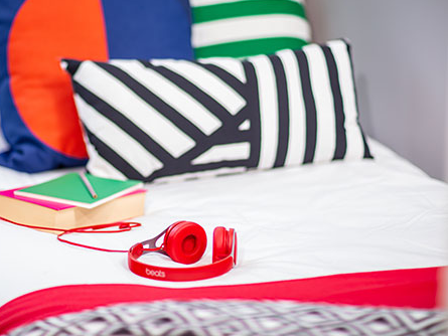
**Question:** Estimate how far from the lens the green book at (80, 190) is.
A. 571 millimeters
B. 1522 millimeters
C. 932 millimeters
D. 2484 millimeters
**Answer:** B

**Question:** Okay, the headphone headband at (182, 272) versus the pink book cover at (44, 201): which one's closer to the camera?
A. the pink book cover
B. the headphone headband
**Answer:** B

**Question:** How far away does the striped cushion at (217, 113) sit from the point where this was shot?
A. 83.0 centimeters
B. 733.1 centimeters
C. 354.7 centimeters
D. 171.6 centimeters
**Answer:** D

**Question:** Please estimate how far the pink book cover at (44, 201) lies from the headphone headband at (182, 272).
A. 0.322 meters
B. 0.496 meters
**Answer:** A

